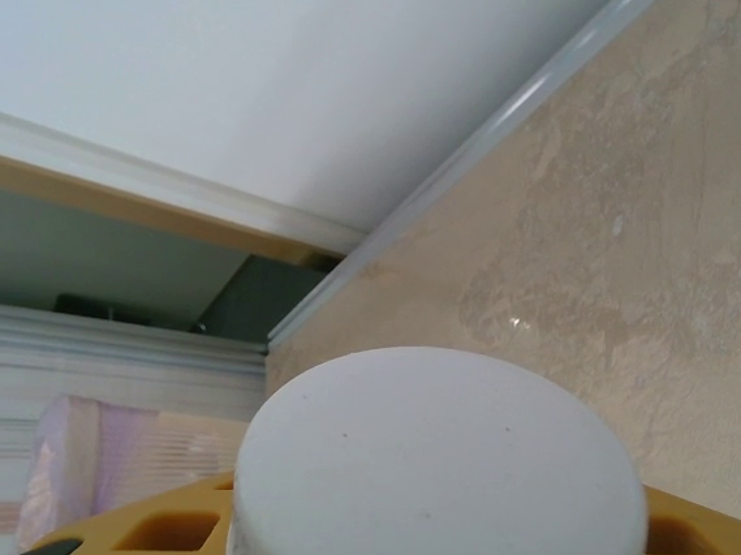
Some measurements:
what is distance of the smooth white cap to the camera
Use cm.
~5.5cm
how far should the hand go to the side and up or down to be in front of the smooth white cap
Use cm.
left: 0.0cm, then up: 3.0cm
